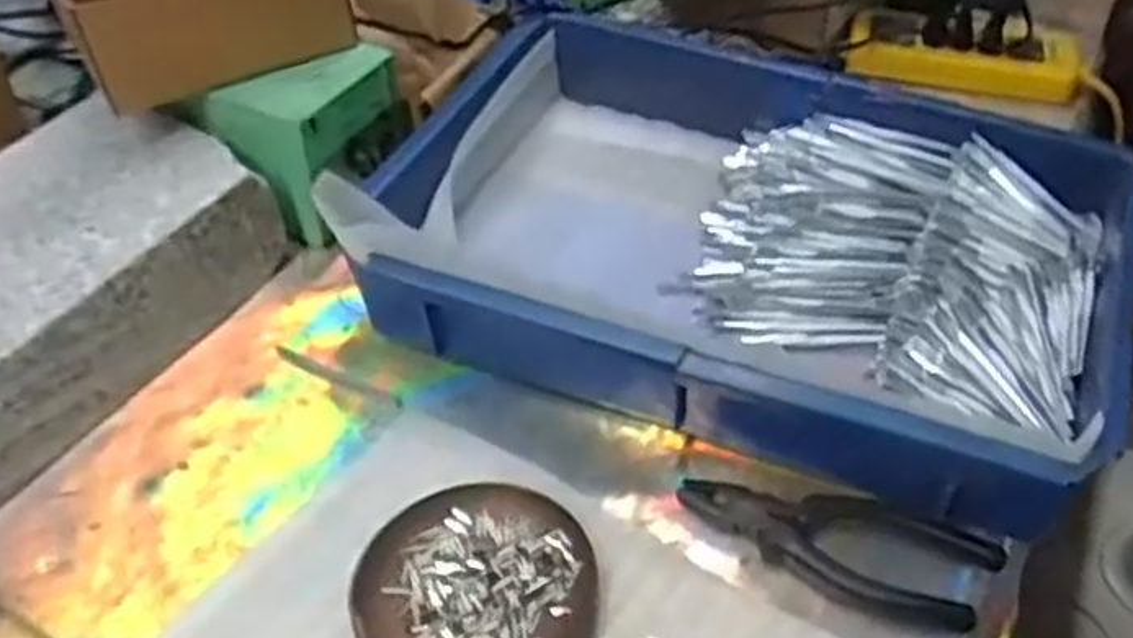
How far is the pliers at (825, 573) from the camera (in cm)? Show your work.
Edge pixels: (687, 508), (972, 606)
Real span across the view ≈ 15.5 cm
Apparent span = √((972 - 687)² + (606 - 508)²) = 301 px
Focal length ≈ 1050 px
Depth = focal length × real span / apparent span = 1050 × 15.5 / 301 = 54.1 cm
